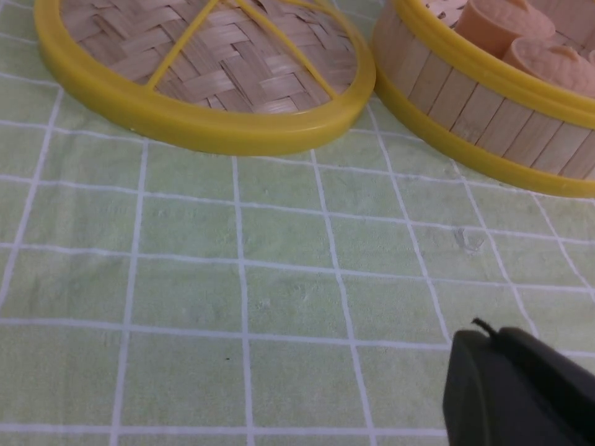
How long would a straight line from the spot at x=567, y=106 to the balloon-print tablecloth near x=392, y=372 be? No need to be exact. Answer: not visible
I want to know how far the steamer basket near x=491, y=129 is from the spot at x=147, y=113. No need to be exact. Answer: about 20 cm
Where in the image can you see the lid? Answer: x=217, y=69
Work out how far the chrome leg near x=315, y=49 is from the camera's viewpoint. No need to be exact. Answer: not in frame
